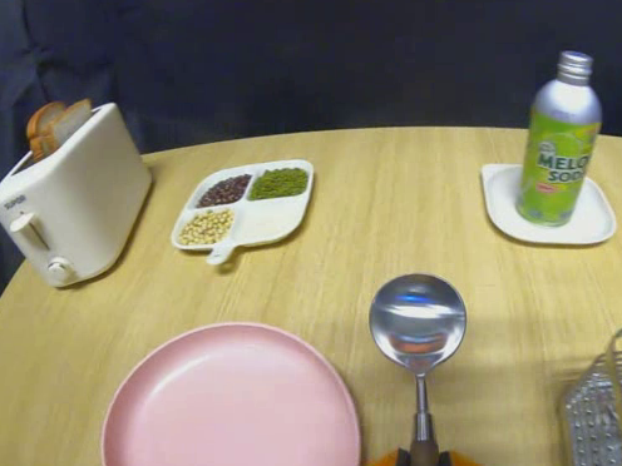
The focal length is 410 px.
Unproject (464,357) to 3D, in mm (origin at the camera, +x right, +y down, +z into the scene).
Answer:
(112, 107, 277)

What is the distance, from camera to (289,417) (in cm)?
26.6

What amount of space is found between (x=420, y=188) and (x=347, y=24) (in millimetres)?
345

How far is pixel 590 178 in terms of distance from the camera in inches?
16.30

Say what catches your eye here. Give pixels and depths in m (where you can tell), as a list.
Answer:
- green bottle [558, 140]: 0.290 m
- pink plate [230, 437]: 0.264 m
- spoon [418, 323]: 0.166 m
- white toaster [72, 193]

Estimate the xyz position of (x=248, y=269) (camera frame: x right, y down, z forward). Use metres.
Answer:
(-0.064, 0.041, 0.413)

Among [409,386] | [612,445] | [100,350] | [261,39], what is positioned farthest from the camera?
[261,39]

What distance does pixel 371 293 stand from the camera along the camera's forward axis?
352 millimetres

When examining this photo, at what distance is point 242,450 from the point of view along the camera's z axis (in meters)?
0.255

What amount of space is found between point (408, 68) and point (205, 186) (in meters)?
0.366

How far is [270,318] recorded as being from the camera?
355mm

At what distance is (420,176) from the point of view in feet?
1.591

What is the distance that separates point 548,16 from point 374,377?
59.7 centimetres

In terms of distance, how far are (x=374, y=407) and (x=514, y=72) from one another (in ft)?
1.897

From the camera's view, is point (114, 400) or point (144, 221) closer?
point (114, 400)

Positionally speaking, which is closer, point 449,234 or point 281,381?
point 281,381

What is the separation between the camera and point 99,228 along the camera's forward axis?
0.440 m

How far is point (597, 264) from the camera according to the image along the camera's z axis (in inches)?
12.29
